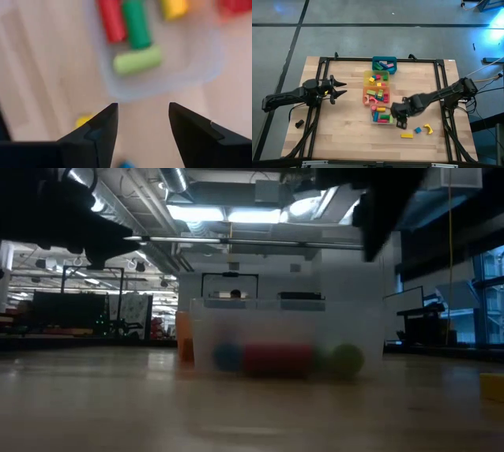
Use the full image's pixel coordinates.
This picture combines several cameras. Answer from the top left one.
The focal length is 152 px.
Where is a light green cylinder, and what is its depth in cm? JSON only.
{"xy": [137, 59], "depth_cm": 19.5}
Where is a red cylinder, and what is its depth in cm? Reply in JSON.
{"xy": [110, 19], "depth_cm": 18.9}
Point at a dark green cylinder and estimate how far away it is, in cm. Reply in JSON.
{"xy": [137, 24], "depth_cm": 18.7}
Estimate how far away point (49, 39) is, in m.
0.230
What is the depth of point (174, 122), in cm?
10.2
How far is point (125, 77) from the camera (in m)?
0.230
